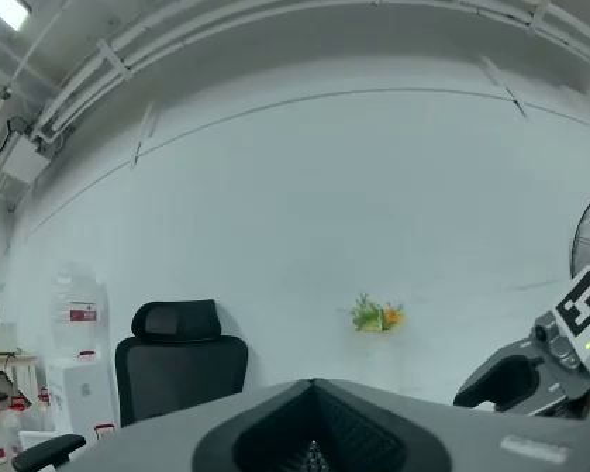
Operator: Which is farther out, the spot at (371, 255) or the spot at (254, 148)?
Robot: The spot at (254, 148).
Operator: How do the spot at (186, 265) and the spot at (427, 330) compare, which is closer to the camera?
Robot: The spot at (427, 330).
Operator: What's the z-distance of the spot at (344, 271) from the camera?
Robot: 734 mm.
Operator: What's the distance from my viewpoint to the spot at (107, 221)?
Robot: 1153 mm.
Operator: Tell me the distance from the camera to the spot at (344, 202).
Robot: 827 mm.
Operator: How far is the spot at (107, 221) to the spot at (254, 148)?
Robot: 1063 mm.
